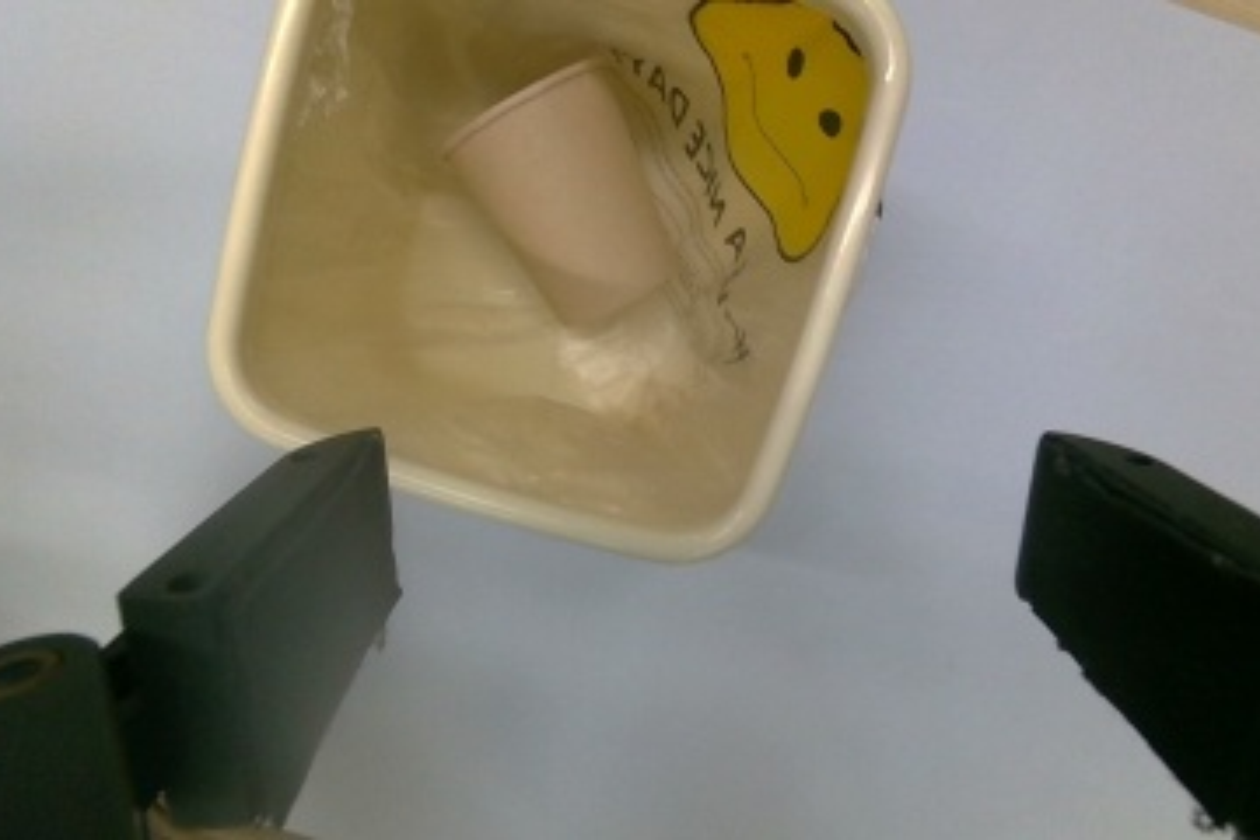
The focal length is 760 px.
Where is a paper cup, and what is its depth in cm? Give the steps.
Pixel: (540, 155)
Edge pixels: (516, 96), (646, 291)
Size in the image = √((646 − 516)² + (291 − 96)²) = 234 px
Real size ≈ 8.1 cm
Distance = focal length × real size ÷ size in the image = 760 × 8.1 ÷ 234 = 26.3 cm
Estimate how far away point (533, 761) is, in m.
0.369
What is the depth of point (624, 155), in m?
0.278
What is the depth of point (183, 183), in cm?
33.1
